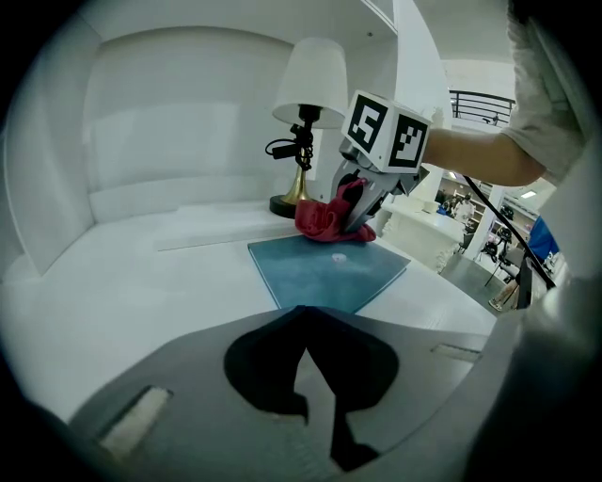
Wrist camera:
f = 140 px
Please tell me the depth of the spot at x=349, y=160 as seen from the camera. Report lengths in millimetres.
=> Roughly 184 mm.
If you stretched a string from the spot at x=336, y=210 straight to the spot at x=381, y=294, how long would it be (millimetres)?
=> ~128 mm
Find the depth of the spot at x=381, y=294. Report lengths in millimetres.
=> It's 147 mm away.
